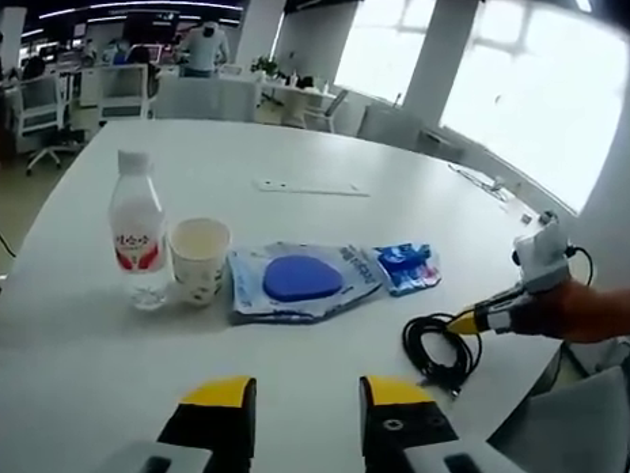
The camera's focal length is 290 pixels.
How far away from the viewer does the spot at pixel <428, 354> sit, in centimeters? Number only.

32.7

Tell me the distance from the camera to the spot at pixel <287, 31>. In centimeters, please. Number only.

578.3

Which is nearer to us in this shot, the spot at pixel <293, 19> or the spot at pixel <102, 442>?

spot at pixel <102, 442>

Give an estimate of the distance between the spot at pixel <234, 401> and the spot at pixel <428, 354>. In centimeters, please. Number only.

31.0

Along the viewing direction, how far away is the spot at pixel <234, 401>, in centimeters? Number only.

8.8

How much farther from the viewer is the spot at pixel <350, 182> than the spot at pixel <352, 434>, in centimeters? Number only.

54.4

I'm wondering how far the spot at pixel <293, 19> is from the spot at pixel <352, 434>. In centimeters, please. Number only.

760.5

